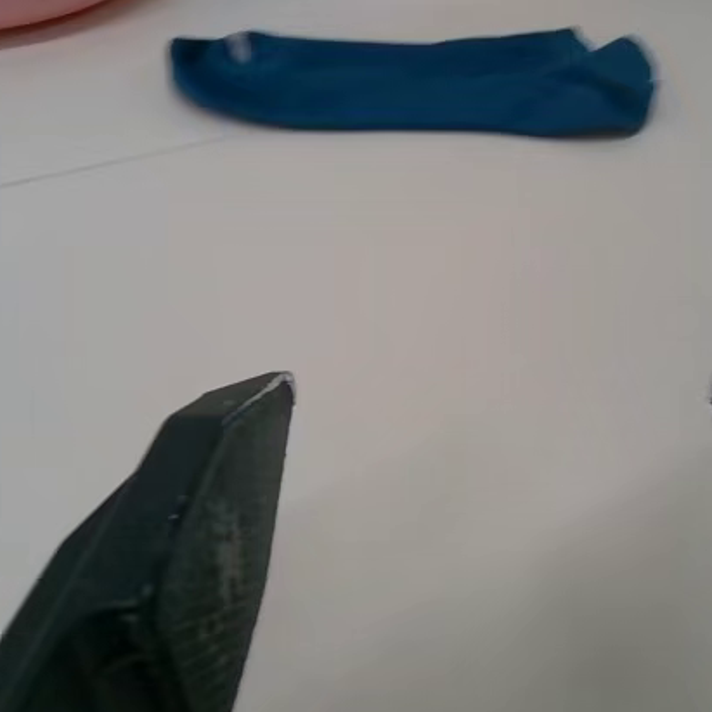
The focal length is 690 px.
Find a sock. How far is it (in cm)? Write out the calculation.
Pixel: (527, 85)
Edge pixels: (177, 83), (652, 83)
Apparent size = 652 - 177 = 475 px
Real size ≈ 18.6 cm
Distance from the camera = focal length × real size / apparent size = 690 × 18.6 / 475 = 27.0 cm
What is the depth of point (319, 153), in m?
0.242
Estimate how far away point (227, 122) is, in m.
0.258
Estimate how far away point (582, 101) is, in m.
0.265
